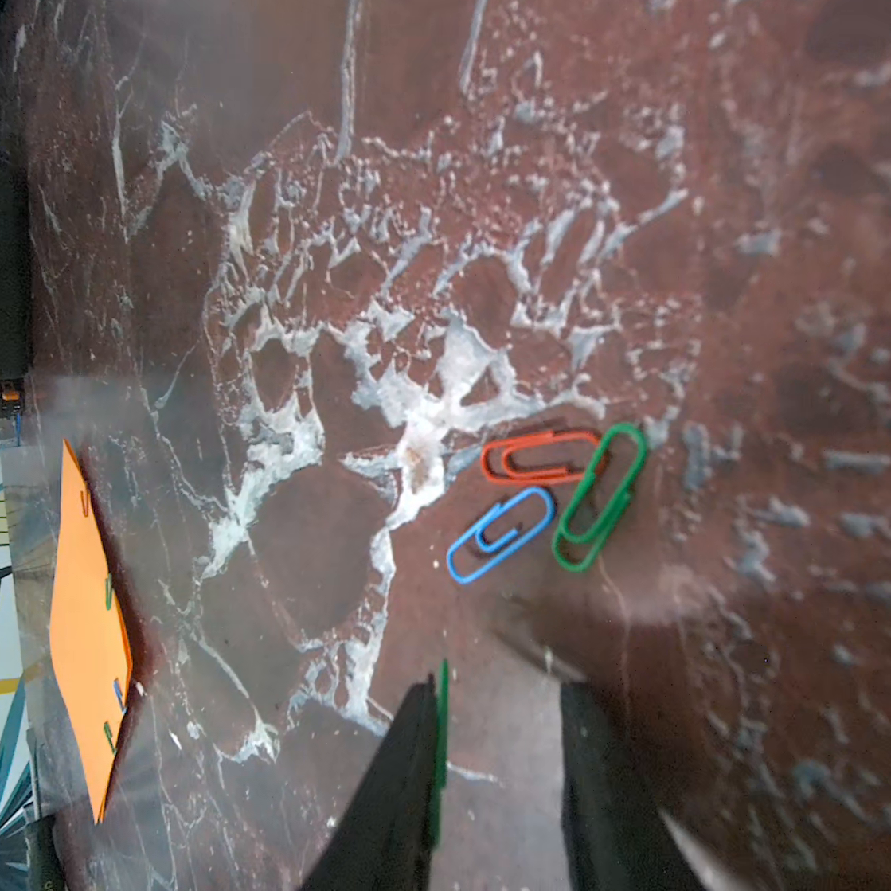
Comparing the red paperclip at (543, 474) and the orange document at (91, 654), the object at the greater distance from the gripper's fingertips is the orange document.
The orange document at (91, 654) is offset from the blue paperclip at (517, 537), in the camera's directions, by 25.8 centimeters to the left, 12.2 centimeters down and 23.3 centimeters forward.
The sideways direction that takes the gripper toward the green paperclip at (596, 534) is right.
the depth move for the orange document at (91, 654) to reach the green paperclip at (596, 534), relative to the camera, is closer
